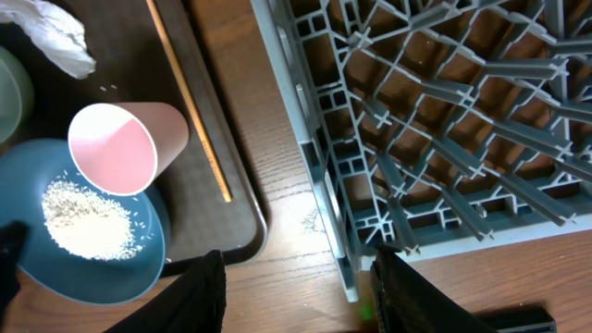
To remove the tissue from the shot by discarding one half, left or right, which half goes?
Left
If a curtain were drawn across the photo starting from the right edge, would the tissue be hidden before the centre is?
No
